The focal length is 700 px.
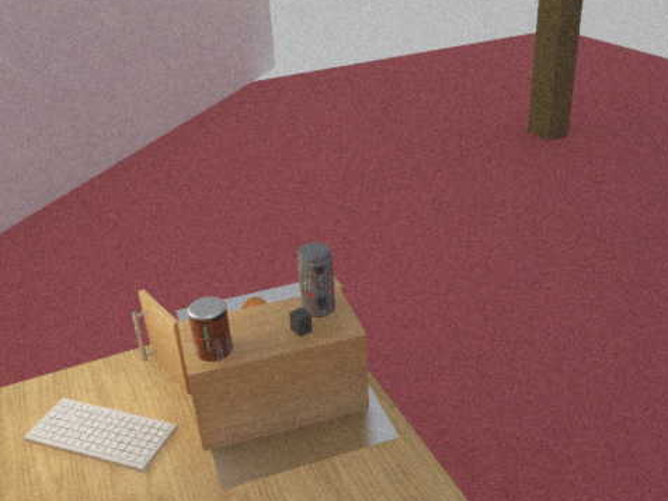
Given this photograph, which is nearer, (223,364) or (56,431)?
(223,364)

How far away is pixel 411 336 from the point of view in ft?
8.96

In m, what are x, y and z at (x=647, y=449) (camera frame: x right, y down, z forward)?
(0.973, 0.620, 2.157)

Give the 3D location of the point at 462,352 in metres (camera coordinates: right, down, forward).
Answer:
(0.484, 0.388, 2.623)

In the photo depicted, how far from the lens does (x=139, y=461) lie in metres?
1.40

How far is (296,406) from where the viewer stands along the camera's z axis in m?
1.45

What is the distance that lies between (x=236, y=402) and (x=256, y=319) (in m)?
0.18

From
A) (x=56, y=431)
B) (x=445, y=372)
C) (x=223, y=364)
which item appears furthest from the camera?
(x=445, y=372)

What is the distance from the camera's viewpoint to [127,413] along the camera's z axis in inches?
60.20

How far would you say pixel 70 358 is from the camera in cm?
273.7

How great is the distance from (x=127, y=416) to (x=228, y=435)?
24.8 centimetres

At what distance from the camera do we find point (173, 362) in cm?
158.8

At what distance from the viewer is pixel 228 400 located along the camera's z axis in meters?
1.39

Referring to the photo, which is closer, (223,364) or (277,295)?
(223,364)

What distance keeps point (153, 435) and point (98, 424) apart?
132mm

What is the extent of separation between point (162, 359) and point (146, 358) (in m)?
0.04

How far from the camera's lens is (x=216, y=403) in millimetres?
1387
